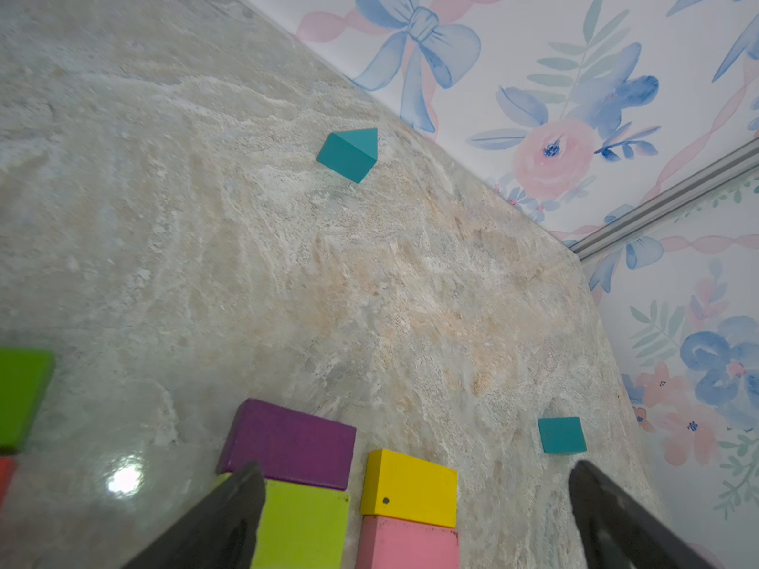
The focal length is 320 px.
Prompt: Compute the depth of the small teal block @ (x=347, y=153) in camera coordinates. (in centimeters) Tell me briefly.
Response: The small teal block @ (x=347, y=153) has a depth from the camera of 26.0 cm.

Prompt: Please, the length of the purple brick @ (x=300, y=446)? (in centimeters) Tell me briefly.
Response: The longest visible dimension of the purple brick @ (x=300, y=446) is 6.0 cm.

